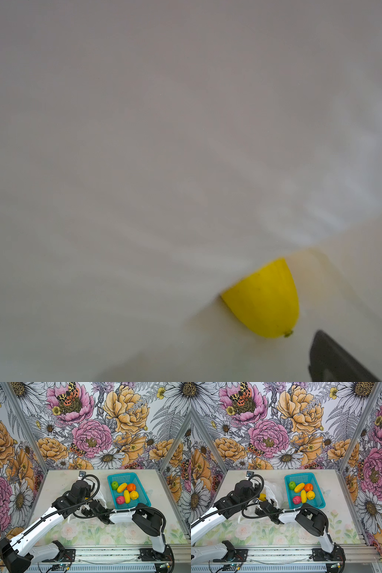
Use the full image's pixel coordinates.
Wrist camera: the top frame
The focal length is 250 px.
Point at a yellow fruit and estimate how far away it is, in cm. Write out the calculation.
Location: (263, 303)
Edge pixels: (250, 275), (288, 336)
Size in pixels = sqrt((288 - 250)**2 + (336 - 275)**2) = 72 px
Actual size ~ 5.1 cm
Distance = focal length * actual size / size in pixels = 250 * 5.1 / 72 = 17.7 cm
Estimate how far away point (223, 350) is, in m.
0.17
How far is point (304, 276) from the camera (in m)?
0.23
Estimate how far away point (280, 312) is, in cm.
17.4
